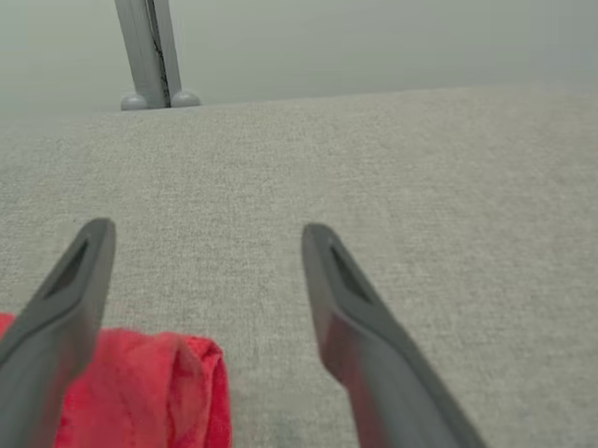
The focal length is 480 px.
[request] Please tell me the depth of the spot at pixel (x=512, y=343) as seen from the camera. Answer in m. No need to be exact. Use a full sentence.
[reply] The spot at pixel (x=512, y=343) has a depth from the camera of 0.18 meters.
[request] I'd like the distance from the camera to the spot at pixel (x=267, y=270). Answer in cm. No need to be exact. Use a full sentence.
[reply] The distance between the lens and the spot at pixel (x=267, y=270) is 20 centimeters.
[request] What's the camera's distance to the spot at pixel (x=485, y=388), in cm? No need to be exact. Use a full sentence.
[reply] The spot at pixel (x=485, y=388) lies at roughly 17 centimeters from the camera.
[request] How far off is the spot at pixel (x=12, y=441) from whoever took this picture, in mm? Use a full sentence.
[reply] From where the picture was taken, the spot at pixel (x=12, y=441) is about 55 millimeters away.
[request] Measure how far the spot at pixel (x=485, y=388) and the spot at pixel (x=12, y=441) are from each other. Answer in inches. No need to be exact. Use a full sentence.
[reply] A string stretched from the spot at pixel (x=485, y=388) to the spot at pixel (x=12, y=441) would measure 6 inches.
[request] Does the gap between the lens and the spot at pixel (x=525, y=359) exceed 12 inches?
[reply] Nope
